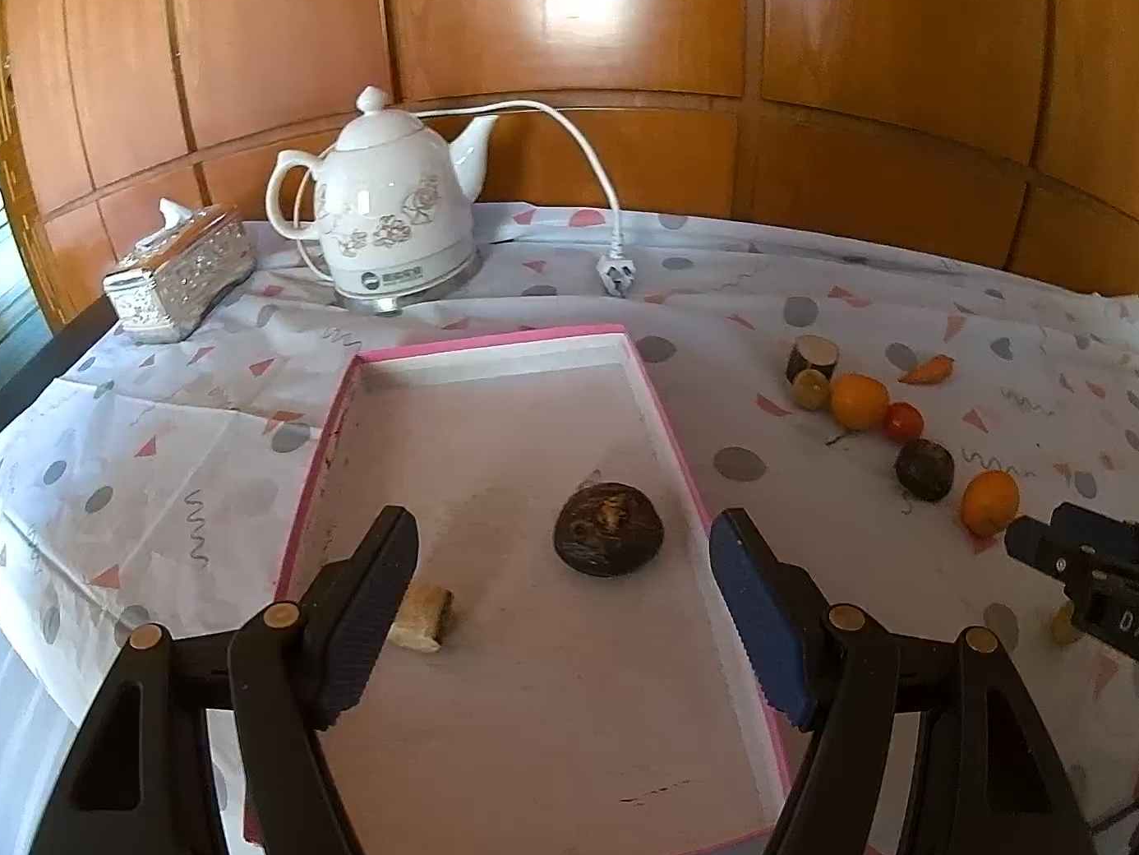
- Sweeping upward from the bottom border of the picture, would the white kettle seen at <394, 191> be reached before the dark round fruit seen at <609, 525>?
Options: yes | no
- no
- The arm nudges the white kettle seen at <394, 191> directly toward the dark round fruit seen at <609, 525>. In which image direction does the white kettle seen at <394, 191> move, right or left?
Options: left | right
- right
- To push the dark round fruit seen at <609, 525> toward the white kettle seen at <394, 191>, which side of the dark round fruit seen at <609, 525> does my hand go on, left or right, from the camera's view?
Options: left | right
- right
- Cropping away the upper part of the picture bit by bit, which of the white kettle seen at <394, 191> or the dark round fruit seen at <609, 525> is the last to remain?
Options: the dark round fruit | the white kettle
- the dark round fruit
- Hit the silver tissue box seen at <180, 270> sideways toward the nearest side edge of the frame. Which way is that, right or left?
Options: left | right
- left
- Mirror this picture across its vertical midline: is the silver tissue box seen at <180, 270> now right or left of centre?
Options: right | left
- right
